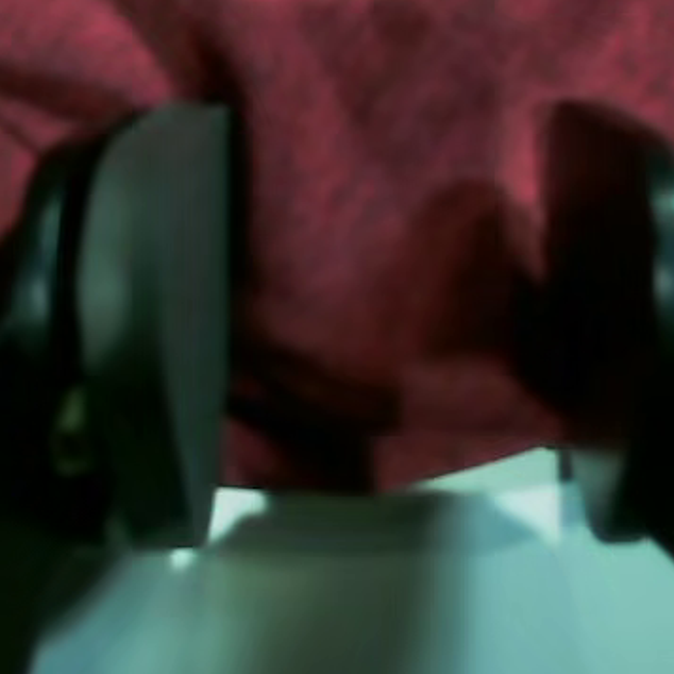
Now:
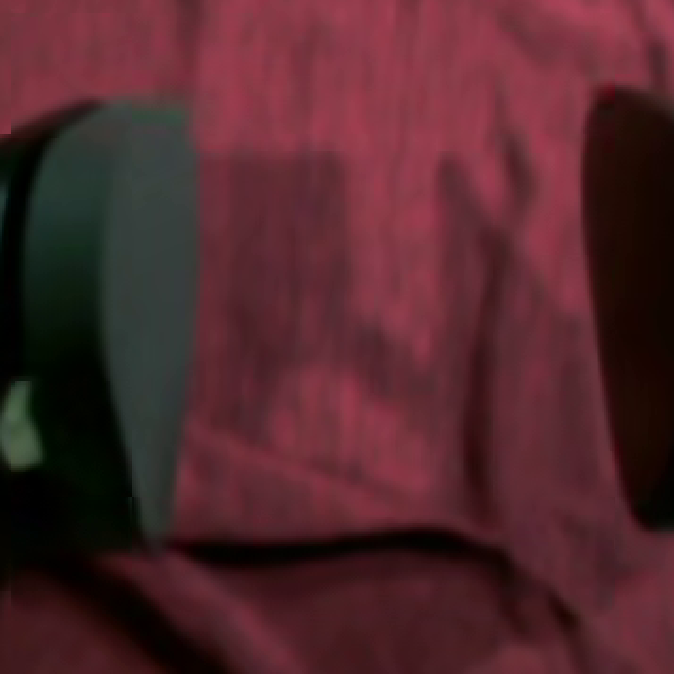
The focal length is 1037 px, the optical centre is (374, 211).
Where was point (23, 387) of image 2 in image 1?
on the gripper
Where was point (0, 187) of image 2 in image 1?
on the gripper
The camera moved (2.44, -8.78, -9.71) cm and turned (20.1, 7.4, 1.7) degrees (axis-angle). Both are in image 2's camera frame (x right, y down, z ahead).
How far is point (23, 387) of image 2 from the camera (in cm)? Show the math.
In image 1: it moves with the camera, so can't triangulate
Depth by eye ≈ 8.4 cm
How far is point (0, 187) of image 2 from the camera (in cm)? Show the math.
In image 1: it moves with the camera, so can't triangulate
Depth by eye ≈ 8.6 cm
